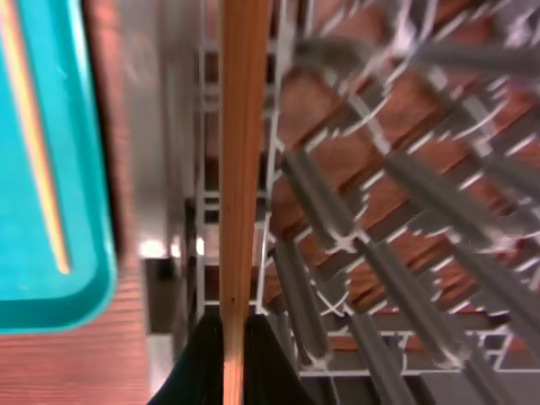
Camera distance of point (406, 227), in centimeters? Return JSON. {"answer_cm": 21.0}
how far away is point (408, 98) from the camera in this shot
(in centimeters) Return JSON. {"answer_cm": 19.1}
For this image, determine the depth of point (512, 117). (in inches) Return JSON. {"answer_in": 7.9}
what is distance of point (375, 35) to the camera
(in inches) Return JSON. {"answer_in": 6.7}
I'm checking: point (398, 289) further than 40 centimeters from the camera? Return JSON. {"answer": false}
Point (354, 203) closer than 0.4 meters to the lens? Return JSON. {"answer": true}
